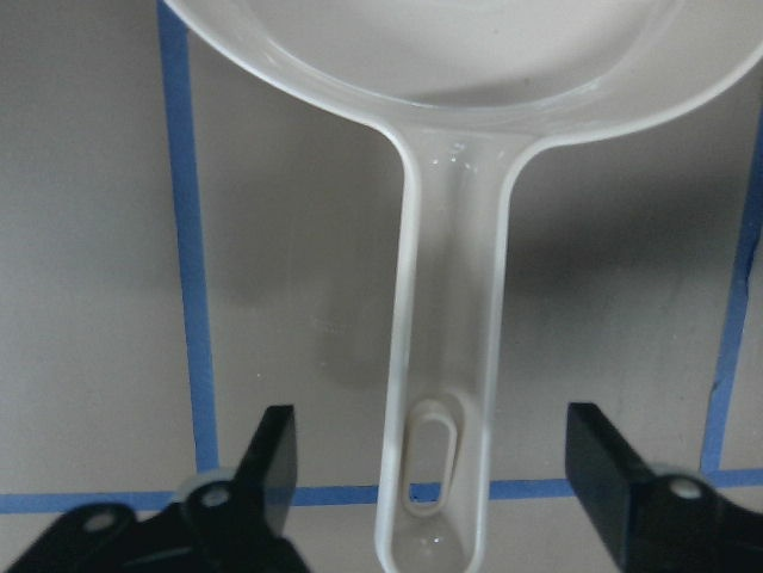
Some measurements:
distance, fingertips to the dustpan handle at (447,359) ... 4.6 centimetres.
